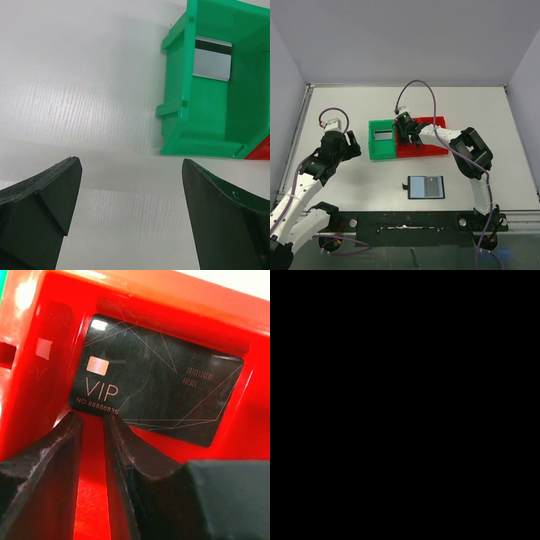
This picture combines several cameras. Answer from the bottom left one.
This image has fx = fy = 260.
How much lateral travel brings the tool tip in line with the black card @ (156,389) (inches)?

1.4 right

